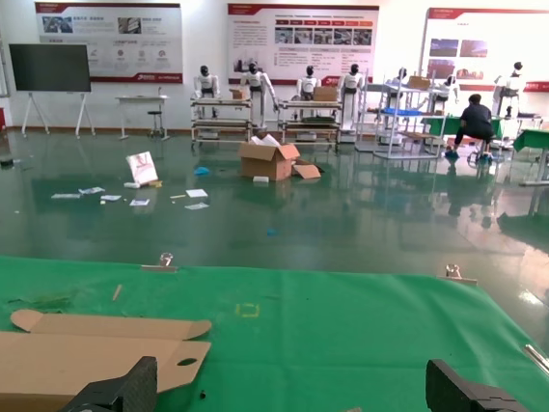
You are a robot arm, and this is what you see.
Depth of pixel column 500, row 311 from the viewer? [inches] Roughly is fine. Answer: 25 inches
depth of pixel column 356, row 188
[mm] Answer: 4619 millimeters
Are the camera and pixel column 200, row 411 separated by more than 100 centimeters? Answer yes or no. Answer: no
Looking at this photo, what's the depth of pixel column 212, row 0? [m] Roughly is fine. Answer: 6.63 meters
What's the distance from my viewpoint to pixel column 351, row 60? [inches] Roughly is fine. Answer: 272 inches
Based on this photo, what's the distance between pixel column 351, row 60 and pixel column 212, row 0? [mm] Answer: 2701 millimeters
